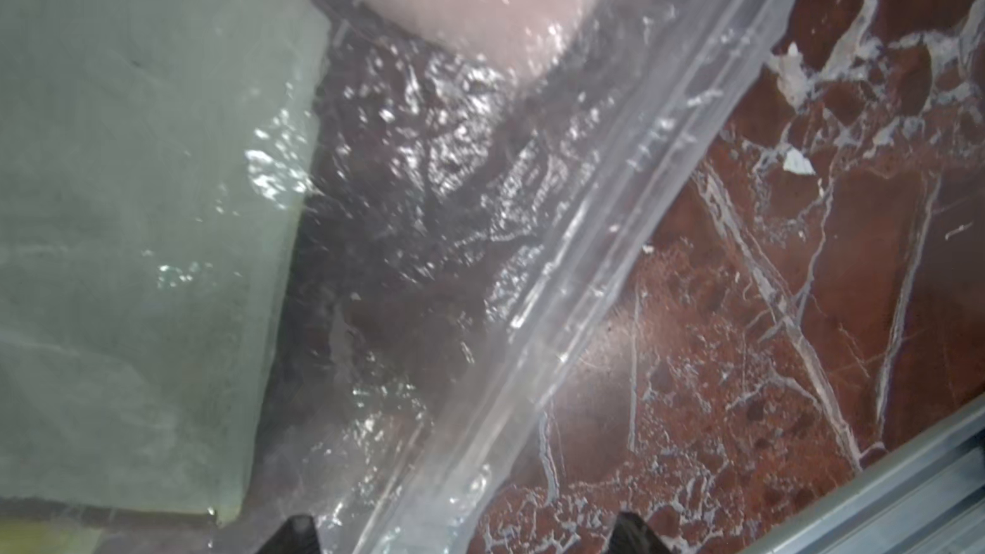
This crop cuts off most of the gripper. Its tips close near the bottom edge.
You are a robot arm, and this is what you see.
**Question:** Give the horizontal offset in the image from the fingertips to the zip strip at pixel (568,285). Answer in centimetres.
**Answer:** 4.2 to the right

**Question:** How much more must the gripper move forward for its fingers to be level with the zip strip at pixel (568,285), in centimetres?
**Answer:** 9.1

